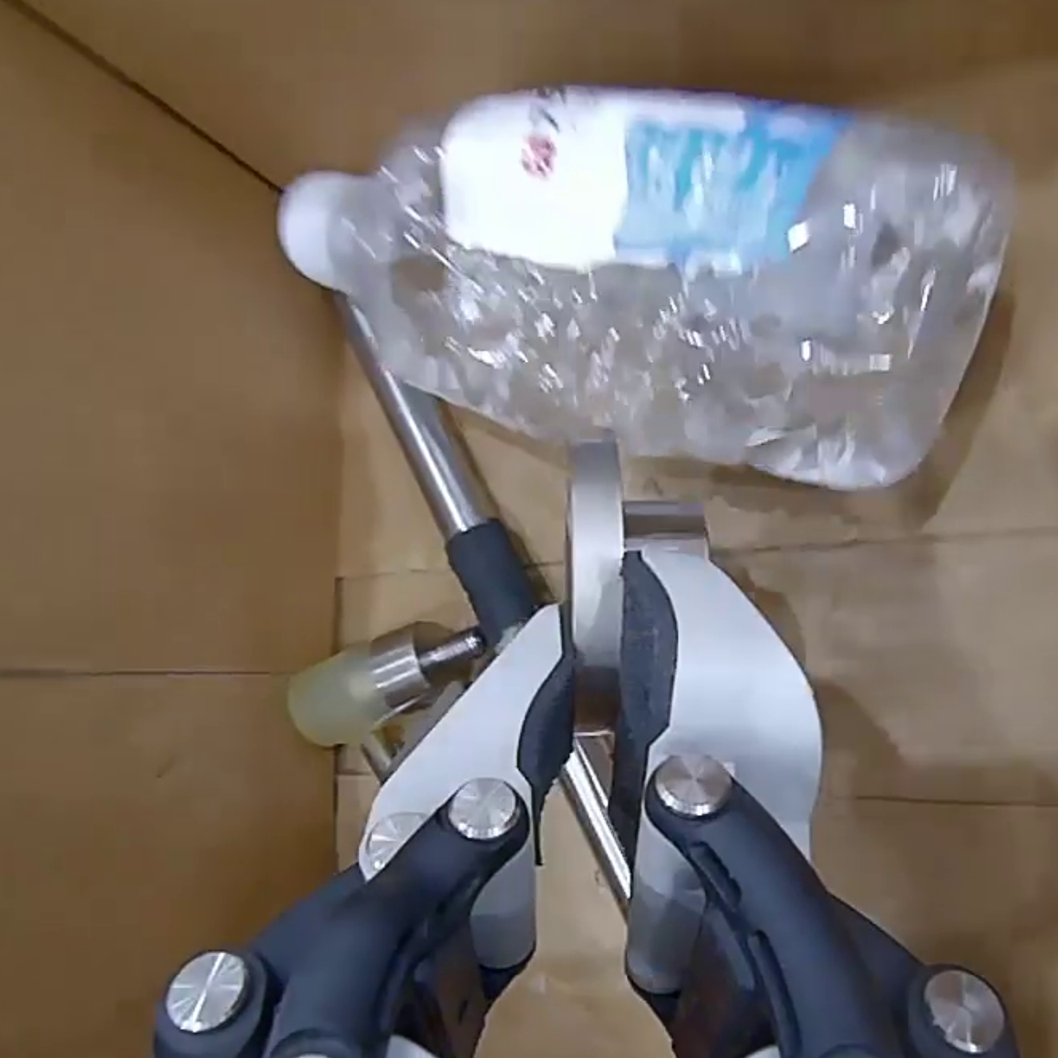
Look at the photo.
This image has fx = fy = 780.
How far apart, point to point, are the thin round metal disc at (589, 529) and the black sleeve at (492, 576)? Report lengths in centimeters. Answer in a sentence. The real-world distance between the thin round metal disc at (589, 529) and the black sleeve at (492, 576) is approximately 8.7 centimeters.
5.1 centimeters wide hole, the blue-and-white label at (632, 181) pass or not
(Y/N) Y
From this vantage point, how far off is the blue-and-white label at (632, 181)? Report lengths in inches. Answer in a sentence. Along the camera's viewing axis, the blue-and-white label at (632, 181) is 5.9 inches out.
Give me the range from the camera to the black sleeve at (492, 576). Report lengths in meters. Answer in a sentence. The estimated depth of the black sleeve at (492, 576) from the camera is 0.204 meters.
